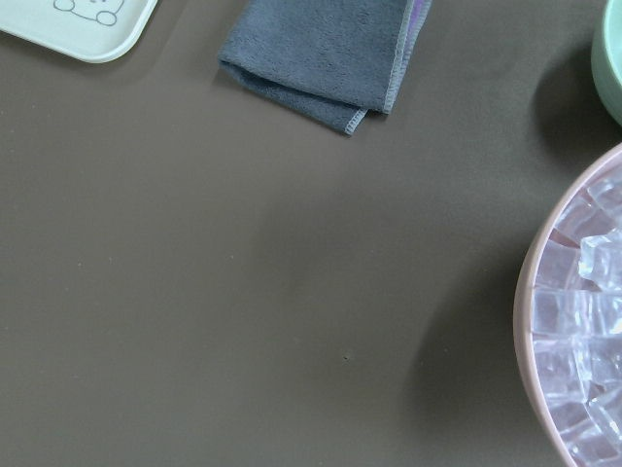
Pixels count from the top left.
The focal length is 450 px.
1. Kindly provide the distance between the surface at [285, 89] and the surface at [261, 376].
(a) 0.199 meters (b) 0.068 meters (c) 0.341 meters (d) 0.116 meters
a
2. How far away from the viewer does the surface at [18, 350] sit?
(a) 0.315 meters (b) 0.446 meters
a
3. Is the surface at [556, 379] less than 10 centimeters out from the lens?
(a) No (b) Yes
a
